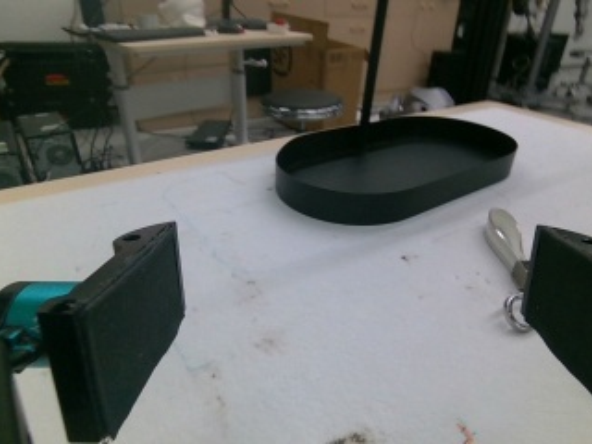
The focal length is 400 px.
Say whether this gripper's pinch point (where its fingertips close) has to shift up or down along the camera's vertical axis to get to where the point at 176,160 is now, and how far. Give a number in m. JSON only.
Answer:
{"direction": "up", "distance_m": 0.085}

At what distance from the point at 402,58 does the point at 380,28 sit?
3022 millimetres

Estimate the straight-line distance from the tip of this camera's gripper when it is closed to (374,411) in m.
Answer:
0.113

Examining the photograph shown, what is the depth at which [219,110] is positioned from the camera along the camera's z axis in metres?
2.259

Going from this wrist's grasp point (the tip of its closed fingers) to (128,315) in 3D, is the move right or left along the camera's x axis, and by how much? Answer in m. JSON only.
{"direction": "left", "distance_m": 0.044}

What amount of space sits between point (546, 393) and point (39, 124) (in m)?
1.755

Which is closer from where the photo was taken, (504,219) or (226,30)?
(504,219)

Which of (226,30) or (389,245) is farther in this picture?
(226,30)

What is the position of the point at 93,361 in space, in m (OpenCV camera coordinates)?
(-0.031, 0.021, 0.062)

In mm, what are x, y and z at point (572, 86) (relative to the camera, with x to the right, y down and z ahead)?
(2462, -1210, 3446)

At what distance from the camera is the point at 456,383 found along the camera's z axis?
201 mm

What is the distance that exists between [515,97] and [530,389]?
3736 millimetres

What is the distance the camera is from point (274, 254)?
0.299 metres

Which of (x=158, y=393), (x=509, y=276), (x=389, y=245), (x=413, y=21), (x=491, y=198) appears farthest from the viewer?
(x=413, y=21)

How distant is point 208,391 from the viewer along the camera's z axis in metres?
0.198

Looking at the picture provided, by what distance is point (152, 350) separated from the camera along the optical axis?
8.2 cm

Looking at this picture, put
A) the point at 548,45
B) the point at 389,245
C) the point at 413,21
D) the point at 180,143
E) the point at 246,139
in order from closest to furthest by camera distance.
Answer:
the point at 389,245 → the point at 246,139 → the point at 180,143 → the point at 413,21 → the point at 548,45

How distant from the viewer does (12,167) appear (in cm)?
123.9

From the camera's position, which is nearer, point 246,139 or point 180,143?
point 246,139

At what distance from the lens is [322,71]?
2.096 m

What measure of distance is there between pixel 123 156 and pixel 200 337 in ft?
6.760

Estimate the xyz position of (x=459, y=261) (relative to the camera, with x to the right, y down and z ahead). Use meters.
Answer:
(0.122, 0.030, 0.293)

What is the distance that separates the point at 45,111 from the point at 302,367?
2708 millimetres

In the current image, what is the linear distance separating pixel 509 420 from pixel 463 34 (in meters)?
3.643

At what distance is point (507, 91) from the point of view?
3345mm

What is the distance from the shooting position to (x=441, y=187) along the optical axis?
0.357 metres

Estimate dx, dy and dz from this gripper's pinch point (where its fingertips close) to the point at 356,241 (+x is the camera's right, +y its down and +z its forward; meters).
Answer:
(0.033, 0.008, 0.203)
